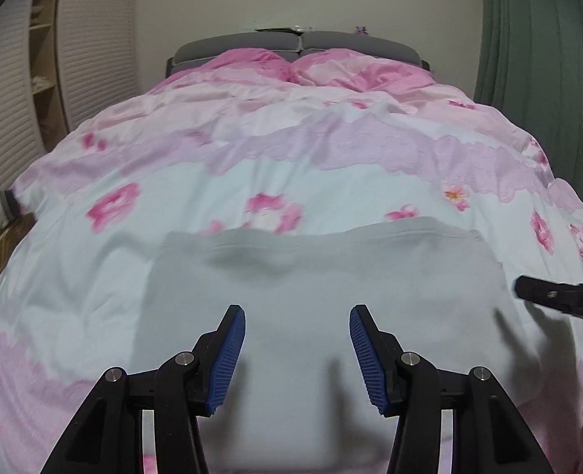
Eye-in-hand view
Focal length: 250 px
Input: i need the depth for the grey headboard at (292, 44)
A rough figure will do.
Output: About 53 inches.
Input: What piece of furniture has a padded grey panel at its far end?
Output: Bed
Input: Could you estimate how far the spot at pixel (272, 130) is from the camera? A rough figure will do.
Output: About 15 inches.
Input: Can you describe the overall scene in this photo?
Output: A bed with a pink, white and lilac floral cover fills most of the view, with a grey headboard at the far end. A pale grey piece of cloth lies spread out on the bed, and black gripper fingers reach in from the bottom of the frame.
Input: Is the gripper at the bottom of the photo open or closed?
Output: Open
Input: Of the flowered bedspread at (176, 180) and the pale grey garment at (300, 295), which one is farther from the camera?
Output: The flowered bedspread.
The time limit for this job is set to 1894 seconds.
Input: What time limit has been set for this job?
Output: 1894 seconds
